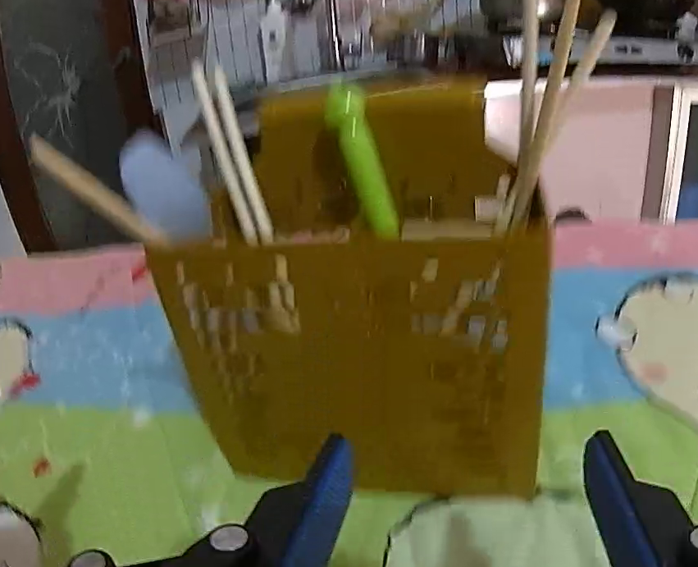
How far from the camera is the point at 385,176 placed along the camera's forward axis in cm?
22.7

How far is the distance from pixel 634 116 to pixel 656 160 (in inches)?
6.19

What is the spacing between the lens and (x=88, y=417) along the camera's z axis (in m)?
0.30

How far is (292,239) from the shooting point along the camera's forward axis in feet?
0.56

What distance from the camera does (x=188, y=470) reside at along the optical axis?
9.99 inches

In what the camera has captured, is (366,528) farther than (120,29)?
No

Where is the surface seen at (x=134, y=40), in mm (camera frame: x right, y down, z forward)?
(-695, -729, 1329)

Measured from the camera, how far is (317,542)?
85 millimetres

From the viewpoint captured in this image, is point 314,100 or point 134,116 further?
point 134,116

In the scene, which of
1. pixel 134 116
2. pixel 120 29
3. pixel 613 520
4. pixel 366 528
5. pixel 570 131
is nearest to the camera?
pixel 613 520

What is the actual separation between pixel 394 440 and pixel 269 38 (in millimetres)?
1401

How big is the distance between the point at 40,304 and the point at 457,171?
0.44 m

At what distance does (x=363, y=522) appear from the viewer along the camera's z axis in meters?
0.21

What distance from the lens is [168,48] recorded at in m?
1.36

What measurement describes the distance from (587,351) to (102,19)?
1.61 meters

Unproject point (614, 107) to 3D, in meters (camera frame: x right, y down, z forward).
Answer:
(0.659, -0.470, 1.115)

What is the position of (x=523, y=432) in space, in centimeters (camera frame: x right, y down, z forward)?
(6.7, 5.8, 18.3)

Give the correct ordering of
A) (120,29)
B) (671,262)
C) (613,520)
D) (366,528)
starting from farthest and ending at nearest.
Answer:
(120,29), (671,262), (366,528), (613,520)

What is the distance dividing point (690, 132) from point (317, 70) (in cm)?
110.1

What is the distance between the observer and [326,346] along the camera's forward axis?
0.611ft

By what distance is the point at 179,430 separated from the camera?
0.917ft

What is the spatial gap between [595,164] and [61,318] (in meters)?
1.25

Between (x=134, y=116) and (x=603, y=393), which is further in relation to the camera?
(x=134, y=116)
